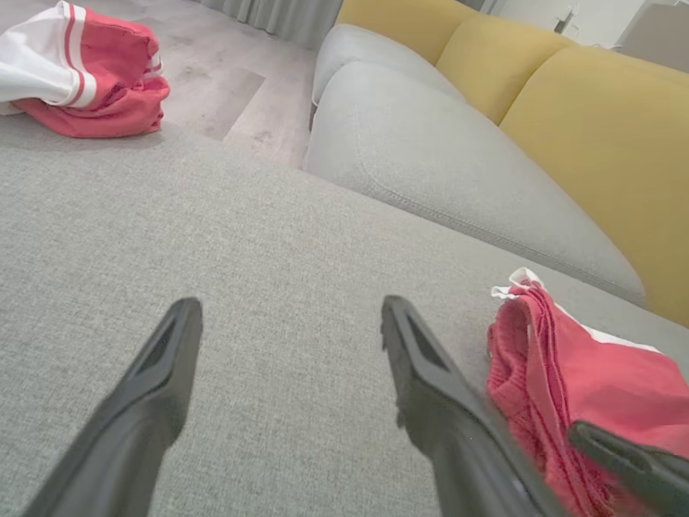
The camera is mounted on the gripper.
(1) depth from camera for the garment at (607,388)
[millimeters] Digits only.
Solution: 264
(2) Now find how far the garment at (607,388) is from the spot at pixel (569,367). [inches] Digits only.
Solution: 0.9
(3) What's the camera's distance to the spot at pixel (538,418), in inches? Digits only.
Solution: 9.6
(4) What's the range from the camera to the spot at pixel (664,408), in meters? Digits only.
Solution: 0.269
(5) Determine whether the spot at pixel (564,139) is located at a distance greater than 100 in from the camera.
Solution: Nope.
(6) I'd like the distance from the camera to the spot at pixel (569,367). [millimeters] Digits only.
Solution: 277
